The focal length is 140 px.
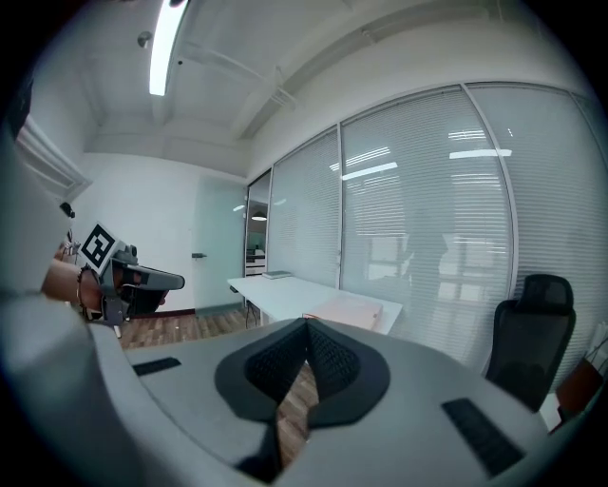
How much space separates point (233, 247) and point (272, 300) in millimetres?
1983

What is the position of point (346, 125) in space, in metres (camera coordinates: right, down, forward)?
(0.376, -1.097, 1.075)

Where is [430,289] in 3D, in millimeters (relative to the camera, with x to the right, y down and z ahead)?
(710, 257, 641)

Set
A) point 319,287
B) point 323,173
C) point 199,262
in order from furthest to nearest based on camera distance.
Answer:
1. point 199,262
2. point 323,173
3. point 319,287

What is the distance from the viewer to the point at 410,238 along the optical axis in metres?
0.747

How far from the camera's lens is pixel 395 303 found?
0.743m

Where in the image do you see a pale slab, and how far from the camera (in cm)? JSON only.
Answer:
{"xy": [349, 309], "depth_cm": 54.9}

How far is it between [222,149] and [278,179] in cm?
167.1

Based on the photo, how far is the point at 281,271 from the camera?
1.510 meters

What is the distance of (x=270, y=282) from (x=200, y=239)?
5.541ft

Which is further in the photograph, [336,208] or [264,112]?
[264,112]

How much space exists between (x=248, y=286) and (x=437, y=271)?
1217mm

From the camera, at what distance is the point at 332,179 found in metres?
1.177

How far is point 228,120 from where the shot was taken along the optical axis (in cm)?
208.9

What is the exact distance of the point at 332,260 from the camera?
1131 millimetres

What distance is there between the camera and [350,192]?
105.4cm

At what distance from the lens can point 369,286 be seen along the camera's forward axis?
3.016ft

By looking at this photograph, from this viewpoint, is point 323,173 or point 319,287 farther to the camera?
point 323,173
